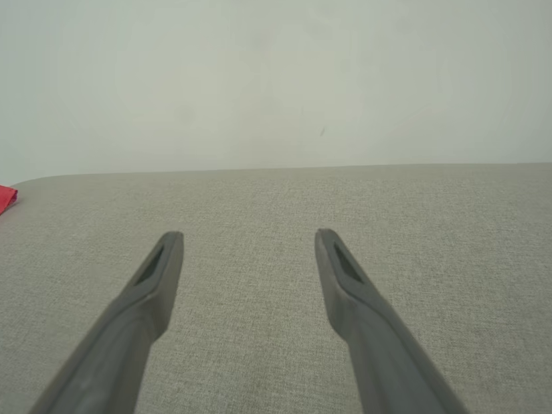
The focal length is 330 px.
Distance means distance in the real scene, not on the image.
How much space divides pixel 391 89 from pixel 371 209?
0.991 ft

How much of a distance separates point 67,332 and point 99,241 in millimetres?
118

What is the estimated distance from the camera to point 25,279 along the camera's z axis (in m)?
0.29

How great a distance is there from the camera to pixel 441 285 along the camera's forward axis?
0.22 m

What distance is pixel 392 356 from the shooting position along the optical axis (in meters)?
0.07

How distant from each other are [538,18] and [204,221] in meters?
0.51

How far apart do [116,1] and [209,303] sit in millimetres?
591

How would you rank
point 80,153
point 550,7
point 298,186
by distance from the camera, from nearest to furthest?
point 298,186 → point 550,7 → point 80,153

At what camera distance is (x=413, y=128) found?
1.820 ft

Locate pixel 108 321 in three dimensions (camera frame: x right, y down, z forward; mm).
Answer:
(-39, 26, 73)

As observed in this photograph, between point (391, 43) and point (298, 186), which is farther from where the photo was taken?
point (391, 43)

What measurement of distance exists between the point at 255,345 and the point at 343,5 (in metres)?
0.50

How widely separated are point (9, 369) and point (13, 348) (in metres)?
0.02

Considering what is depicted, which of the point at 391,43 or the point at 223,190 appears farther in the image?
the point at 391,43

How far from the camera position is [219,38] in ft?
1.85

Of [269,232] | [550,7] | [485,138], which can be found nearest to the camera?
[269,232]

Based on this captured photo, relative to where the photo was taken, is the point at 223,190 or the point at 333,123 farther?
the point at 333,123

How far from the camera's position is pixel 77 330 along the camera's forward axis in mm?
231

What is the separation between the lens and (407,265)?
0.24 meters

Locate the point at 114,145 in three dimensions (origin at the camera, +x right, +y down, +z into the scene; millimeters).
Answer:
(-350, -134, 714)

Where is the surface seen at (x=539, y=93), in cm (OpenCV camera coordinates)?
(37.8, -16.3, 48.9)

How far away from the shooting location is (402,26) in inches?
19.55

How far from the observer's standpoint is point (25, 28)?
63.8cm
